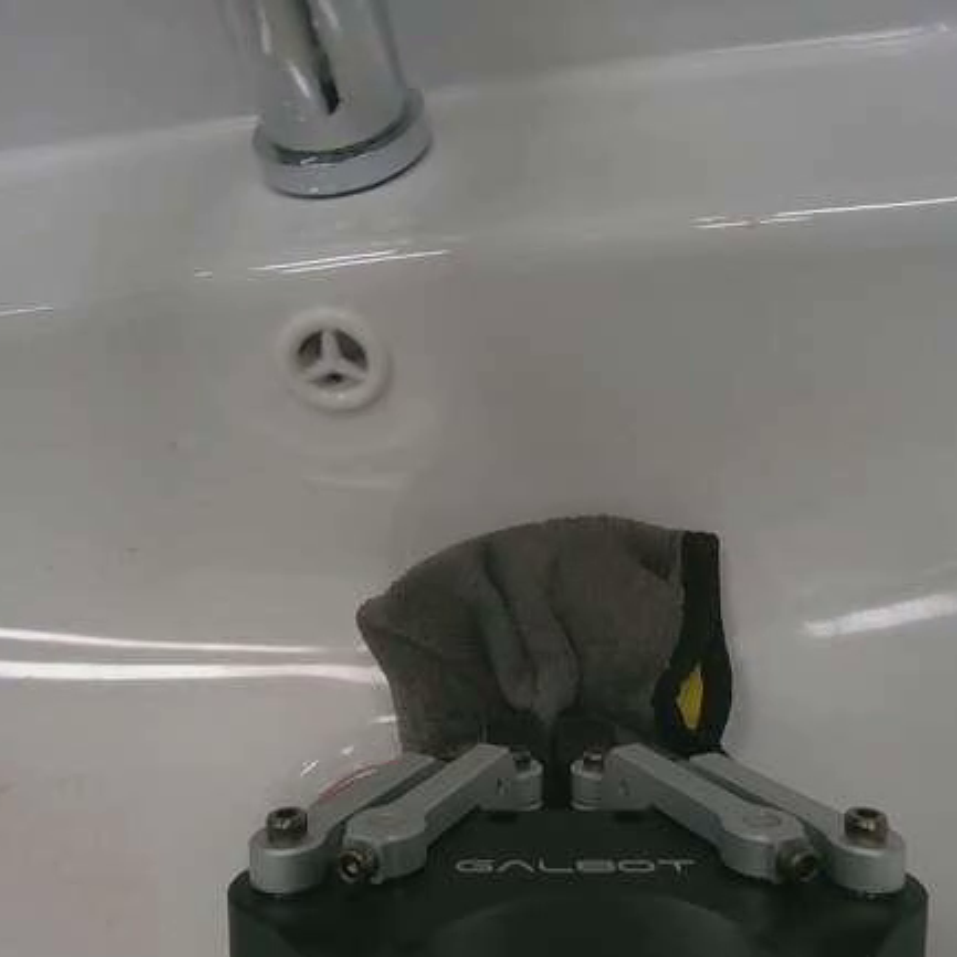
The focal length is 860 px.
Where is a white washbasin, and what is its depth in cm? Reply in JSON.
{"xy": [98, 595], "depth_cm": 27.5}
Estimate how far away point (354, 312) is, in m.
0.214
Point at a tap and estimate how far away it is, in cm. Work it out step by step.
Location: (343, 127)
Endpoints: (258, 103), (401, 72)
Size in the image = sqrt((401 - 258)^2 + (103 - 72)^2) = 146 px
Actual size ≈ 3.8 cm
Depth = focal length * actual size / size in the image = 860 * 3.8 / 146 = 22.4 cm
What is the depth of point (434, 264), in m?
0.212
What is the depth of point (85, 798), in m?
0.262
